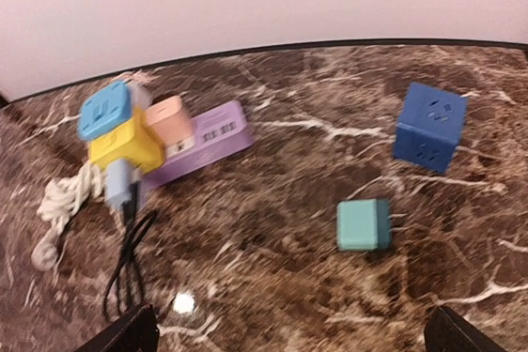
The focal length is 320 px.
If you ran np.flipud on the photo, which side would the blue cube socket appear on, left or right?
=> right
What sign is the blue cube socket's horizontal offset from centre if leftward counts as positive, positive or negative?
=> negative
